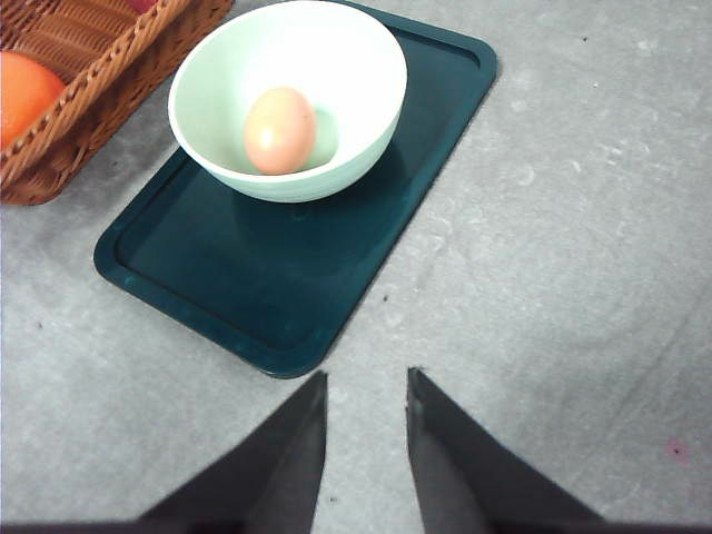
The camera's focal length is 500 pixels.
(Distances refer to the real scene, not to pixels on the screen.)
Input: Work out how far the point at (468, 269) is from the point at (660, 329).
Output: 10 cm.
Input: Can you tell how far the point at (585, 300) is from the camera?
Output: 27 cm.
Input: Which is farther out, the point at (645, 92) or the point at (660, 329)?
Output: The point at (645, 92).
